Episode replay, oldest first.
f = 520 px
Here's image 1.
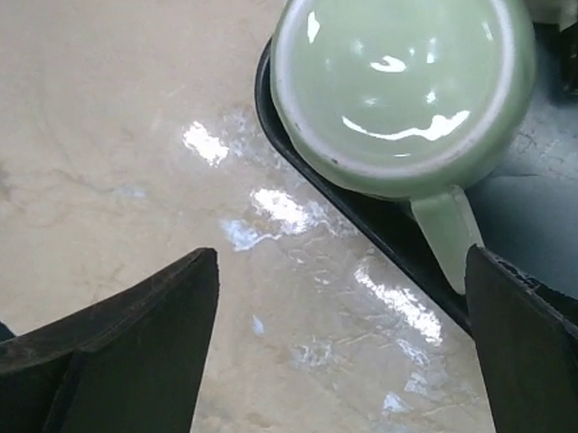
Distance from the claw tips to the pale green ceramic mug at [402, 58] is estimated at 0.061m.
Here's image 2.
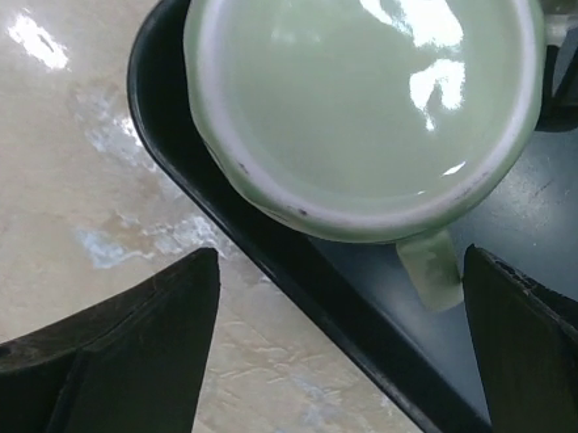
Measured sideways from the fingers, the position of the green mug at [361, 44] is 0.005m to the right.
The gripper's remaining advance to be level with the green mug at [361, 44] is 0.010m.
